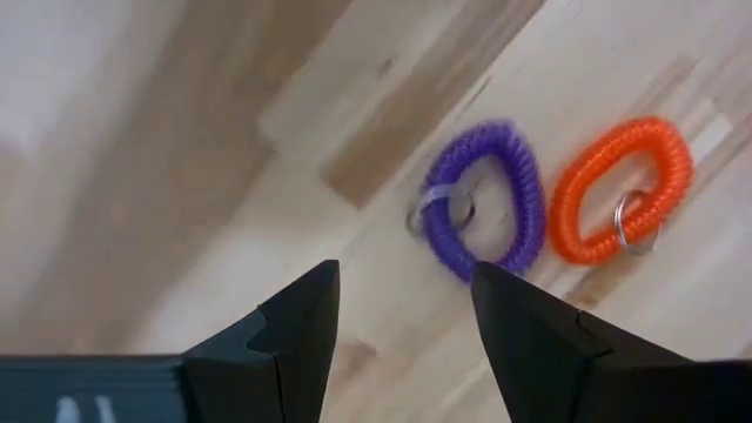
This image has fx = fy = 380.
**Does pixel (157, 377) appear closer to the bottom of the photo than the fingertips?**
yes

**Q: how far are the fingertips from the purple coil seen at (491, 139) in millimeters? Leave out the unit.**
59

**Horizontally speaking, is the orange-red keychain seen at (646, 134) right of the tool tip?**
yes

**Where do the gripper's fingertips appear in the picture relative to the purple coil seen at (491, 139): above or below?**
below

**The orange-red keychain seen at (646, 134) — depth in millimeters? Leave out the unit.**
136

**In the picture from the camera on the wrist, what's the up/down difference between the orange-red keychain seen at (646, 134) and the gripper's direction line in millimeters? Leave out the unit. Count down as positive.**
-36

